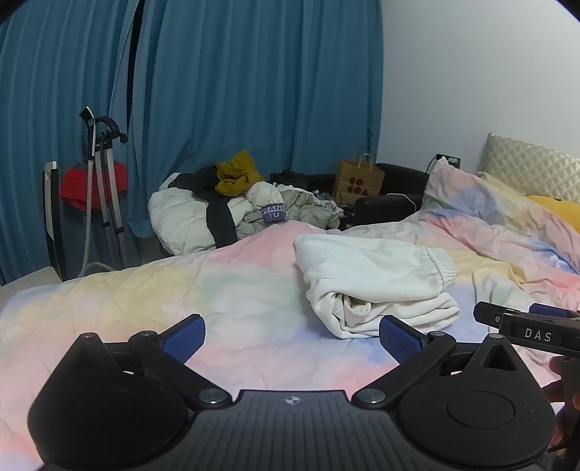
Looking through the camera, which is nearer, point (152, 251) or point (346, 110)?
point (152, 251)

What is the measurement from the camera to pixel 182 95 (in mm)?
1317

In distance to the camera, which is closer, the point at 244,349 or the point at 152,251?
the point at 244,349

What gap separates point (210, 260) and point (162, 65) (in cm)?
133.0

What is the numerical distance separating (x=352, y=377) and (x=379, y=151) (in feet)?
6.82

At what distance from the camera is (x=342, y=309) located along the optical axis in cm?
48.3

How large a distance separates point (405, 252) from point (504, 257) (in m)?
0.49

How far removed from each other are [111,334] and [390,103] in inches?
88.95

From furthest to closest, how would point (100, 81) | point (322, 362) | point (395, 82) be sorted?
point (395, 82) → point (100, 81) → point (322, 362)

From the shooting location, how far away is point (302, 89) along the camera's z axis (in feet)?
5.39

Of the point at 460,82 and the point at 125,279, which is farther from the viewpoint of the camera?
the point at 460,82

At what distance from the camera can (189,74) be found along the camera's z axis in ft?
4.18

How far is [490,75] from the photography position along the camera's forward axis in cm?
105.9

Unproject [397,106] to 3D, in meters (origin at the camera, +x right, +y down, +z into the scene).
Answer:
(0.821, -1.138, 1.780)

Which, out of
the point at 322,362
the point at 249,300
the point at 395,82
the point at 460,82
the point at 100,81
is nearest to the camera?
the point at 322,362

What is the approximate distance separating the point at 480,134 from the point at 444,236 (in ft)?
3.10

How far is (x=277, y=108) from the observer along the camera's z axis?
5.422 feet

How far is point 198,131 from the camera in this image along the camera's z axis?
1469 millimetres

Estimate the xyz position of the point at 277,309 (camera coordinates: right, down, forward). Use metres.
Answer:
(-0.030, 0.116, 0.537)

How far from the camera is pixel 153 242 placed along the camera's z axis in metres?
1.46

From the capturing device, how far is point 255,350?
44.1cm

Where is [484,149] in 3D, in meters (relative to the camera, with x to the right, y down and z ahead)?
(1.192, -0.632, 1.274)

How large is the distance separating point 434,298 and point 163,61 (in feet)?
5.69
